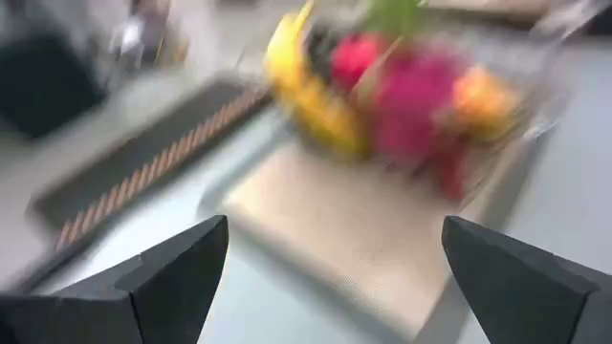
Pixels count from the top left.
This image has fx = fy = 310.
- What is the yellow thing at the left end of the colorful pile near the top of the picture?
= Bananas, by the look of them
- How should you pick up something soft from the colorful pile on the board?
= I should close my fingers slowly and grip it gently so that it doesn't get bruised or squashed.
- Distance of the point at (535, 87) relative to the point at (1, 136)? Measure in m. Roughly is fine.
= 2.65
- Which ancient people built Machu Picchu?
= Machu Picchu was built by the Inca in the fifteenth century.
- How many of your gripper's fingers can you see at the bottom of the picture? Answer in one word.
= Two
